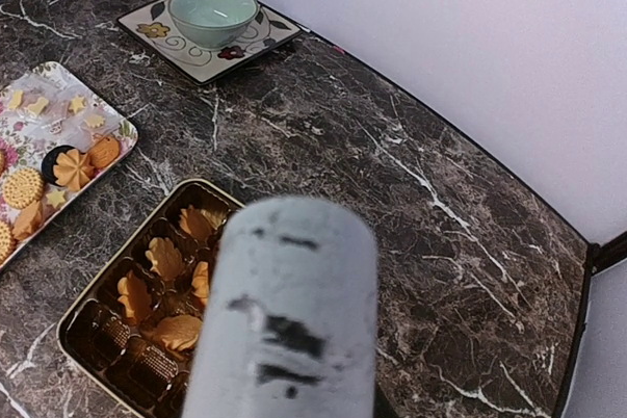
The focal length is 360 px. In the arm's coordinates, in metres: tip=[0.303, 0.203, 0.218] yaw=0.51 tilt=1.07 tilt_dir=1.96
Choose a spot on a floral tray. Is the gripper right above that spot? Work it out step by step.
Floral tray: at (22, 133)
Going straight down, the gripper lands at: (230, 379)
Gap right in the image ≈ -0.271 m
Gap up in the image ≈ 0.223 m
Image right, in the arm's axes = (cos(yaw), sin(yaw)) = (cos(0.51), sin(0.51)) = (0.873, 0.488)
Image up, in the arm's axes = (-sin(yaw), cos(yaw)) = (-0.488, 0.873)
Move = gap right · image right + gap up · image up = -0.271 · (0.873, 0.488) + 0.223 · (-0.488, 0.873) = (-0.345, 0.062) m
Goal = tip + move = (0.303, 0.203) + (-0.345, 0.062) = (-0.042, 0.265) m
Distance to move = √((-0.345)² + 0.062²) = 0.351 m
Lined up (within 0.02 m)? 0.351 ≥ 0.02, so no
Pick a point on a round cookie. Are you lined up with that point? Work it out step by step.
Round cookie: at (22, 187)
Going straight down, the gripper lands at: (230, 379)
Gap right in the image ≈ -0.230 m
Gap up in the image ≈ 0.147 m
Image right, in the arm's axes = (cos(yaw), sin(yaw)) = (cos(0.51), sin(0.51)) = (0.873, 0.488)
Image up, in the arm's axes = (-sin(yaw), cos(yaw)) = (-0.488, 0.873)
Move = gap right · image right + gap up · image up = -0.230 · (0.873, 0.488) + 0.147 · (-0.488, 0.873) = (-0.273, 0.016) m
Goal = tip + move = (0.303, 0.203) + (-0.273, 0.016) = (0.030, 0.219) m
Distance to move = √((-0.273)² + 0.016²) = 0.273 m
Lined up (within 0.02 m)? 0.273 ≥ 0.02, so no
